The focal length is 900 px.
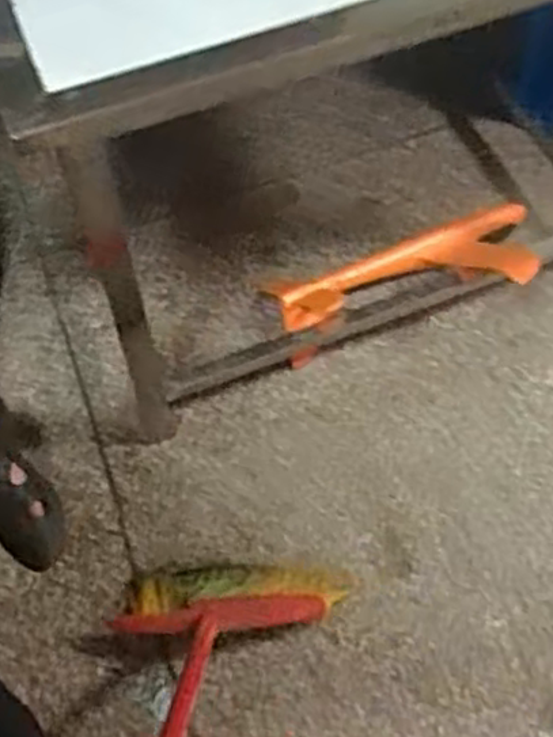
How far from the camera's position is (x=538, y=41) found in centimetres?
149.6

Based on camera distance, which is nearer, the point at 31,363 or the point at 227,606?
the point at 227,606

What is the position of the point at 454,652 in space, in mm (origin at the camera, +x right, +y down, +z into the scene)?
(217, 345, 1174)

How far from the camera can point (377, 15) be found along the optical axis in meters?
0.763

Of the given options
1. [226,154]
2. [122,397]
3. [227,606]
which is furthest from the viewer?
[226,154]

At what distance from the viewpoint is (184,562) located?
4.034 ft

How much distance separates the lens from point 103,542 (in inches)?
48.91

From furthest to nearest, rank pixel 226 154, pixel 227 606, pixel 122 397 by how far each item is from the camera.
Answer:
pixel 226 154, pixel 122 397, pixel 227 606

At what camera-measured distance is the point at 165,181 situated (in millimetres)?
1578

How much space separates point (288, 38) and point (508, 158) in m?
0.954

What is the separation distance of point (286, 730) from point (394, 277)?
652mm

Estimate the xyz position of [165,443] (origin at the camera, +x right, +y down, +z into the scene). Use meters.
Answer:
(-0.160, 0.103, 1.298)

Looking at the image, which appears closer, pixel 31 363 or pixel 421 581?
pixel 421 581

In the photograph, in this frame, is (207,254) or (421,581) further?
(207,254)

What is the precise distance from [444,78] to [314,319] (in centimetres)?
57.4

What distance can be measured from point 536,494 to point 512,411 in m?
0.125

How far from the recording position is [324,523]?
125.0 centimetres

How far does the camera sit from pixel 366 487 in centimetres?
127.5

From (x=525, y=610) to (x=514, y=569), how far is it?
0.165 ft

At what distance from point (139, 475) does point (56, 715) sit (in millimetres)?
315

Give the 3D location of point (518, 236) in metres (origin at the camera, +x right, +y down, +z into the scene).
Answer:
(0.391, -0.217, 1.469)

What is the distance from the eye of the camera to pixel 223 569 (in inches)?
46.89

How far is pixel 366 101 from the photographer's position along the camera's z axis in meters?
1.635
